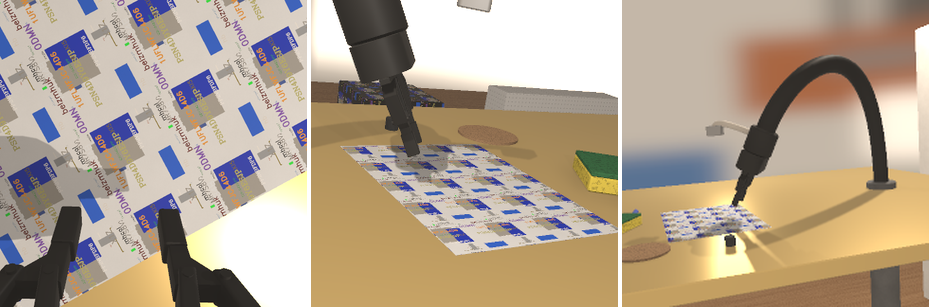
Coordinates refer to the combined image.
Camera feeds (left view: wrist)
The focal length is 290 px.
depth of the spot at pixel (151, 59)
Options: 10.3cm | 19.4cm
Answer: 19.4cm
Let me know the depth of the spot at pixel (274, 282).
Options: 10.3cm | 5.0cm | 2.4cm | 21.2cm
Answer: 21.2cm
In this picture, how far from the camera is the spot at pixel (54, 0)?
Options: 12.1cm | 18.4cm
Answer: 18.4cm
How far does the spot at pixel (161, 116) lie from the point of view of this shot?
Options: 11.4cm | 19.6cm
Answer: 19.6cm
Measure how far the spot at pixel (301, 221) and the spot at pixel (54, 0) are from each other.
Options: 22.2cm | 72.4cm | 40.0cm | 130.8cm
Answer: 22.2cm
Find the depth of the spot at pixel (24, 254).
Options: 18.7cm | 27.4cm | 40.3cm | 59.2cm
Answer: 18.7cm
Report the point-to-point distance between the spot at pixel (151, 59) and the spot at pixel (274, 282).
Options: 17.3cm | 9.5cm
Answer: 17.3cm
distance camera the spot at pixel (301, 221)
Options: 6.5cm | 11.7cm | 38.6cm | 21.3cm
Answer: 21.3cm
